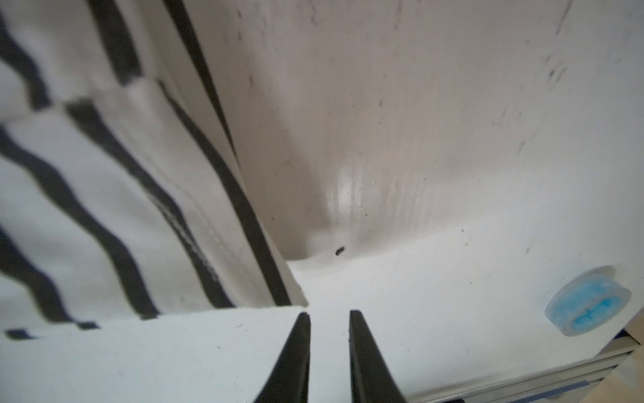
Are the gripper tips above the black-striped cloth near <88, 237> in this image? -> no
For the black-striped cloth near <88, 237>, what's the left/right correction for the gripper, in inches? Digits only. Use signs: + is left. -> 3.0
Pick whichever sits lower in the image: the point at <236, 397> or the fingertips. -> the point at <236, 397>
